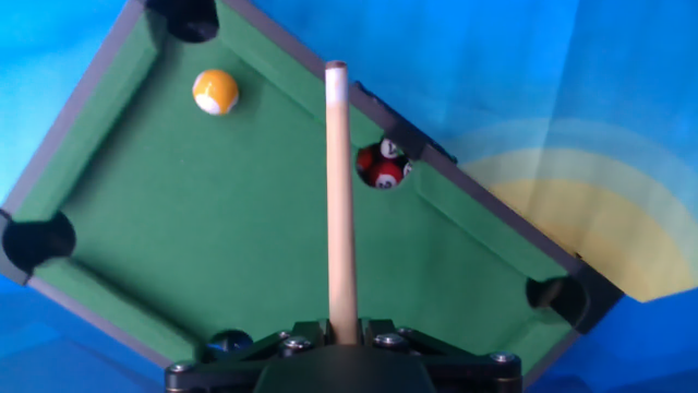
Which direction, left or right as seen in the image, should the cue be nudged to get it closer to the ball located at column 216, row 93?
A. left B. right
A.
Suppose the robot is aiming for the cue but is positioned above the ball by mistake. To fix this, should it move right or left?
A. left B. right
B.
